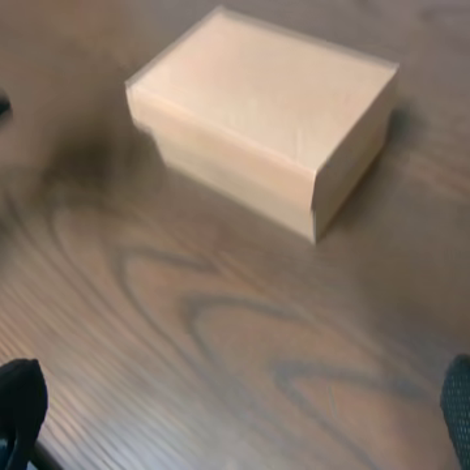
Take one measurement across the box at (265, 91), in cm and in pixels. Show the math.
Actual size ≈ 16.2 cm
Edges: (215, 189), (296, 34)
Size in pixels = √((296 - 215)² + (189 - 34)²) = 175 px
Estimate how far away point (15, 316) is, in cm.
40.1
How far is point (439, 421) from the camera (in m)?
0.305
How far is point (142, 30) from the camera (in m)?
0.601
